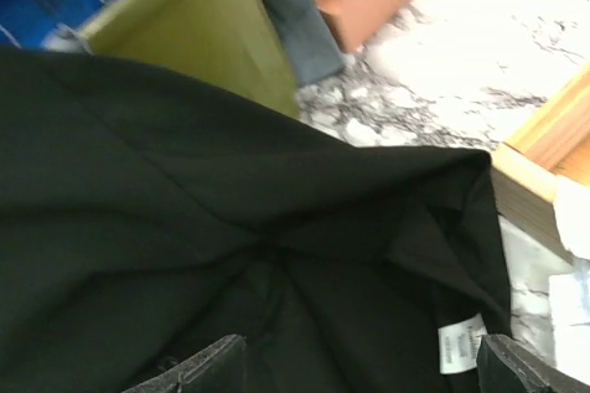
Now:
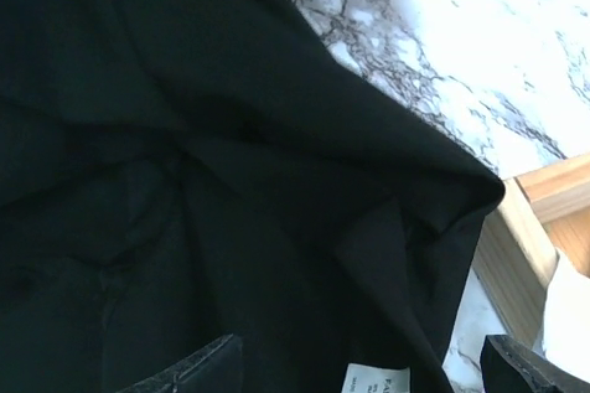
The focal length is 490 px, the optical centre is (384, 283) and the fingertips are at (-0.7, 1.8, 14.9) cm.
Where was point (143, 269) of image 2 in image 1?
[281, 326]
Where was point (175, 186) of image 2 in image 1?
[281, 267]
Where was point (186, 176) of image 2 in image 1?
[284, 259]
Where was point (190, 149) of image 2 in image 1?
[279, 242]
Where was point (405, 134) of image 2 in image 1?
[397, 164]
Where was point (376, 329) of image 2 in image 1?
[445, 295]
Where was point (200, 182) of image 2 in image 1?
[294, 258]
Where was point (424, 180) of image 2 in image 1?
[433, 179]
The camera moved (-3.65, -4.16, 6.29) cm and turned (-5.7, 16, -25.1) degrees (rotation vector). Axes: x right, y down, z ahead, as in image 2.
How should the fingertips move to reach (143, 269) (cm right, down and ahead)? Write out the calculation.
Match in image 1: (281, 326)
Lens distortion: small
Corrected for the turn = (281, 326) rotated by (5.7, -16, 25.1) degrees = (130, 196)
Parallax in y = 196 - 269 = -73 px
Pixels from centre = 196 - 283 = -87 px
Depth = (focal length * move down - pixels from centre * move ahead) / parallax = (490 * (-4.16) - (-87) * 6.29) / (-73) = (-2038.4 - (-547.23)) / (-73) = -1491.17 / (-73) = 20.4 cm
Right of the camera = (x - centre x) * depth / focal length = (143 - 384) * 20.4 / 490 = -10.0 cm
Down from the camera = (y - centre y) * depth / focal length = (269 - 283) * 20.4 / 490 = -0.6 cm
From the fingertips = (right, down, depth) - fingertips = (-10.0, -0.6, 20.4) - (-0.7, 1.8, 14.9) = (-9.3, -2.4, 5.5) cm
Is that point where the fingertips would close? no
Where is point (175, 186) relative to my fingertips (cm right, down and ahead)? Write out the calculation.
Match in image 1: (281, 267)
Lens distortion: small
Corrected for the turn = (281, 267) rotated by (5.7, -16, 25.1) degrees = (158, 136)
Parallax in y = 136 - 186 = -50 px
Pixels from centre = 136 - 283 = -147 px
Depth = (focal length * move down - pixels from centre * move ahead) / parallax = (490 * (-4.16) - (-147) * 6.29) / (-50) = (-2038.4 - (-924.63)) / (-50) = -1113.77 / (-50) = 22.3 cm
Right of the camera = (x - centre x) * depth / focal length = (175 - 384) * 22.3 / 490 = -9.5 cm
Down from the camera = (y - centre y) * depth / focal length = (186 - 283) * 22.3 / 490 = -4.4 cm
From the fingertips = (right, down, depth) - fingertips = (-9.5, -4.4, 22.3) - (-0.7, 1.8, 14.9) = (-8.8, -6.2, 7.4) cm
Is that point where the fingertips would close? no
